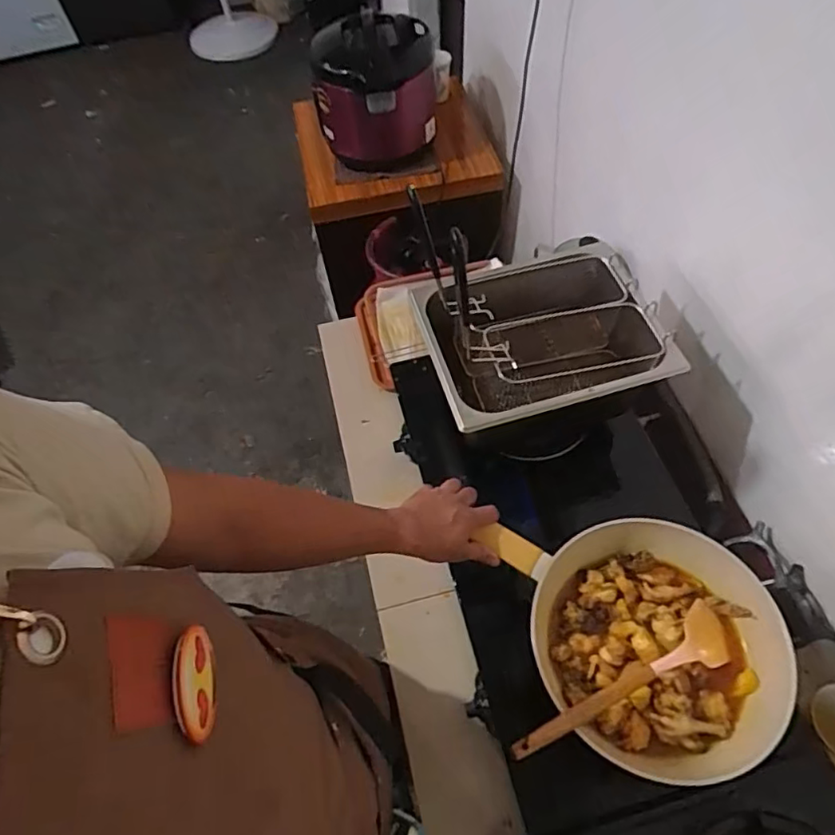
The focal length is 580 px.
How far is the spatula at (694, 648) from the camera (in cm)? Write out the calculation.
Edges: (516, 760), (711, 608)
True size ≈ 27.9 cm
Size in the image = √((711 − 516)² + (760 − 608)²) = 247 px
Distance from the camera = focal length × true size ÷ size in the image = 580 × 27.9 ÷ 247 = 65.5 cm
